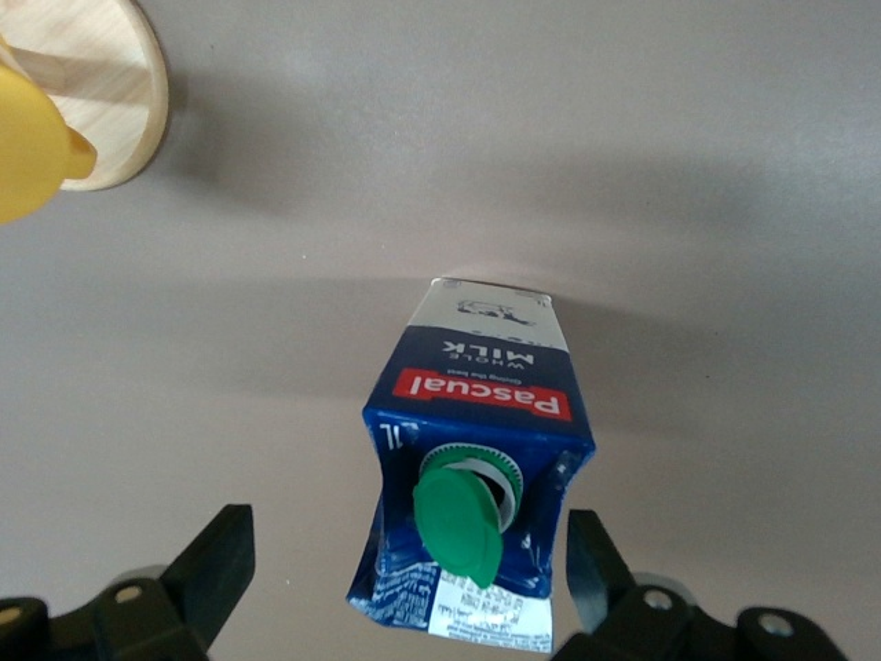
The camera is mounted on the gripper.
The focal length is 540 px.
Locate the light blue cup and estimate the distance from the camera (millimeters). Not found
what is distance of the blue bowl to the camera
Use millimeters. Blue bowl not found
